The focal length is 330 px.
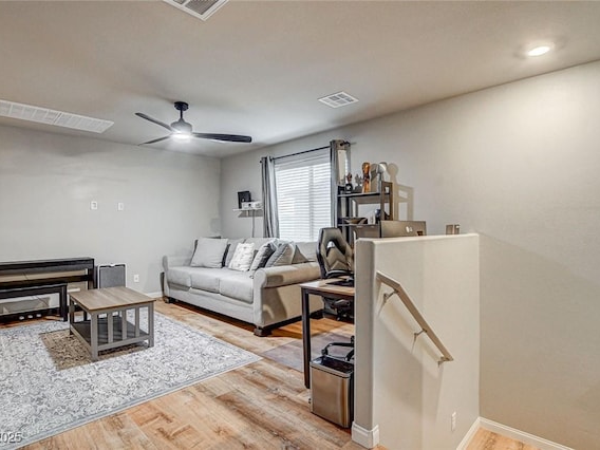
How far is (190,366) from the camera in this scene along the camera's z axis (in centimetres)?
302

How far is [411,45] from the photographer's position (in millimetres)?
2371

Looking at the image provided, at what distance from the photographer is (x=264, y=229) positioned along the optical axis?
557 centimetres

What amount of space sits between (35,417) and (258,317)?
2074 mm

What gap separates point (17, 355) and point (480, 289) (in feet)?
14.5

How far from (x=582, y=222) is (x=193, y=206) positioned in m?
5.59

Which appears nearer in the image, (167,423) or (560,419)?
(167,423)

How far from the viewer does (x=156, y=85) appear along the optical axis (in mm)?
3023

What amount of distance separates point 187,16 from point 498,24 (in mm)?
1928

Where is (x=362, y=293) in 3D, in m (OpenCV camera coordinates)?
(0.35, 0.38, 1.88)

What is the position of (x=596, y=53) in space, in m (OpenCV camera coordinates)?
(2.16, -1.25, 2.43)

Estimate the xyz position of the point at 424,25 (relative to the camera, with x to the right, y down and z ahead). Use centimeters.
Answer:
(79, -126, 212)

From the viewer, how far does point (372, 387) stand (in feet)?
6.07

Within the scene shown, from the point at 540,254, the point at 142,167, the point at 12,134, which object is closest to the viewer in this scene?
the point at 540,254

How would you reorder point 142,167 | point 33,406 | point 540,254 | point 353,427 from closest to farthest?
point 353,427, point 33,406, point 540,254, point 142,167

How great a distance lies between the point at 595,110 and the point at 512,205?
89 centimetres

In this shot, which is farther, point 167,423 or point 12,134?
point 12,134

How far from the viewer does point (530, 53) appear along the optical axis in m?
2.45

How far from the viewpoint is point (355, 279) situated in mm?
1929

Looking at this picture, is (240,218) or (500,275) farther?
(240,218)

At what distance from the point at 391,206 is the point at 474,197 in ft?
2.87

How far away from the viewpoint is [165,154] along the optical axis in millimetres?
5875

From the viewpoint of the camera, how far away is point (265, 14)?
2.00 m
